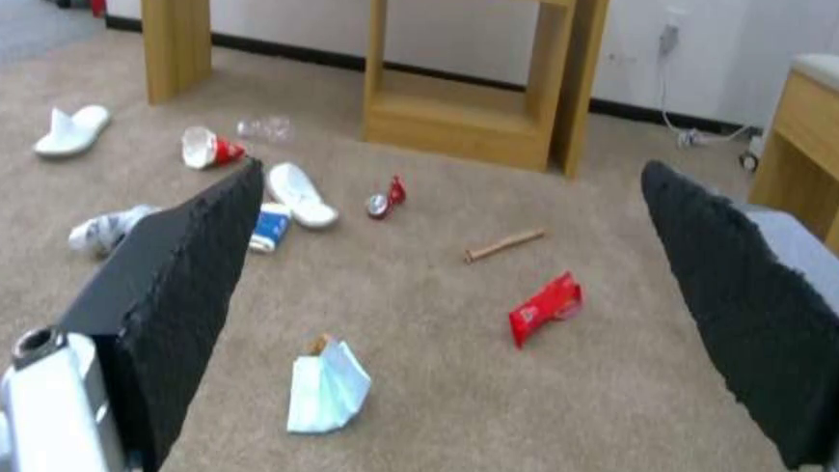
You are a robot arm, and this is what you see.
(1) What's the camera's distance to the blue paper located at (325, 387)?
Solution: Roughly 0.679 m from the viewpoint.
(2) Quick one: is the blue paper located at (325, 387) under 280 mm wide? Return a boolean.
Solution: True
